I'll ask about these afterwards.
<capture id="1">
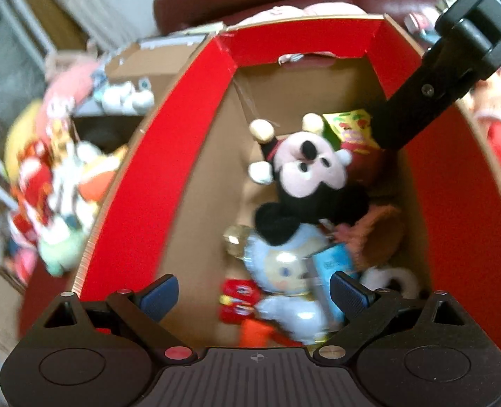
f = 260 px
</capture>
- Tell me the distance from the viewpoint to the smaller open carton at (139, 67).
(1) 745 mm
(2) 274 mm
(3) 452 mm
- (1) 745 mm
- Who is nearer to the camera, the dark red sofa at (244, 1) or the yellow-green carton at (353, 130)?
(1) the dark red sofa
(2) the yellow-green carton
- (2) the yellow-green carton
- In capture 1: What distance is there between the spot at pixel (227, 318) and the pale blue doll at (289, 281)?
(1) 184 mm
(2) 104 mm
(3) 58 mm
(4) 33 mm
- (2) 104 mm
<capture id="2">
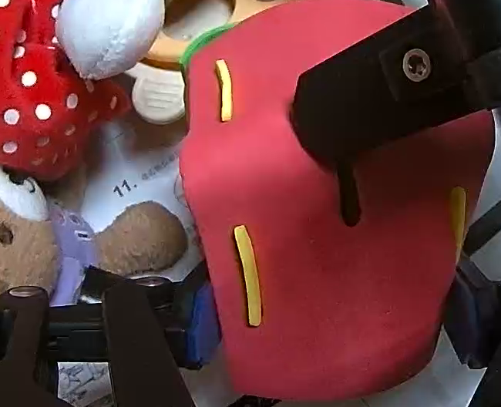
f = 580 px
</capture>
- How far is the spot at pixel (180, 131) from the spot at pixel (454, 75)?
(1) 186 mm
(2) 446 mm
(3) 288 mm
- (1) 186 mm
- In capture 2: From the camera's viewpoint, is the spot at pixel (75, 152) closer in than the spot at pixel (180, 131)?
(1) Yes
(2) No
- (1) Yes
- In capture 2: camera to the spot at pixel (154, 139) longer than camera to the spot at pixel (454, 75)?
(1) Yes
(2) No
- (1) Yes
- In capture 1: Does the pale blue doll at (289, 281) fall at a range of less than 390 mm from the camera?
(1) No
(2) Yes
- (2) Yes
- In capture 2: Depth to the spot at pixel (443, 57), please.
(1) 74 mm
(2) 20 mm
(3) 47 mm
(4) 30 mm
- (1) 74 mm
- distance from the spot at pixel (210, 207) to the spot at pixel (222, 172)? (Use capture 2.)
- 8 mm
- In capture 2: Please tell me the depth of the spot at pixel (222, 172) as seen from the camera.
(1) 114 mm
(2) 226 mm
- (1) 114 mm
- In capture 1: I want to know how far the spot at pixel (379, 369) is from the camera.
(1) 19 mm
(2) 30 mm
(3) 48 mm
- (3) 48 mm
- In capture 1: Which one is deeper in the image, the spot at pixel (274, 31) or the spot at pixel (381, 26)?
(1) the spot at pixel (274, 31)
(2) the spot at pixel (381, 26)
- (1) the spot at pixel (274, 31)
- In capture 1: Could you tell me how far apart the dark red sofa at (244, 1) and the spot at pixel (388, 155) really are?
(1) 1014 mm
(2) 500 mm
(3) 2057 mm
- (1) 1014 mm
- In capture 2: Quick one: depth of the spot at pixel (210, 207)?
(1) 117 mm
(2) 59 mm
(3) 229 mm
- (1) 117 mm
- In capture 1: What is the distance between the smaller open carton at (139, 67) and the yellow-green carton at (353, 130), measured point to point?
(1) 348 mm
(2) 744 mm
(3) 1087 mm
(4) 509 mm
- (2) 744 mm
